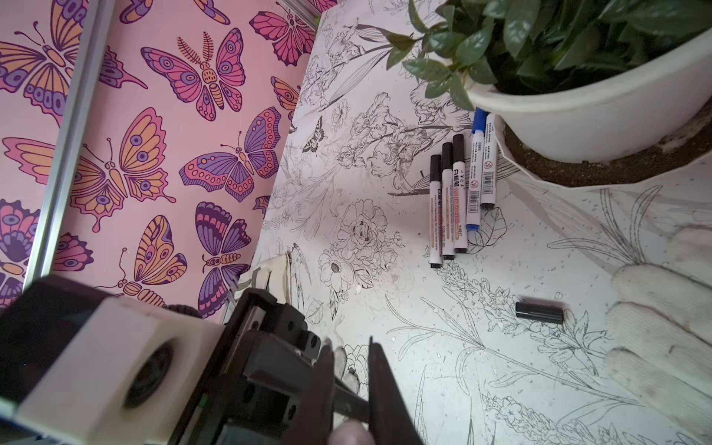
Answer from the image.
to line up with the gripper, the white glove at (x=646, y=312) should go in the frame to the left.
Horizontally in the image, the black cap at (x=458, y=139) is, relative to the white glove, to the left.
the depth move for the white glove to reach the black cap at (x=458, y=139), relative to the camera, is farther
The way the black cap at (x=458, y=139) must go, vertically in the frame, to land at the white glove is down.
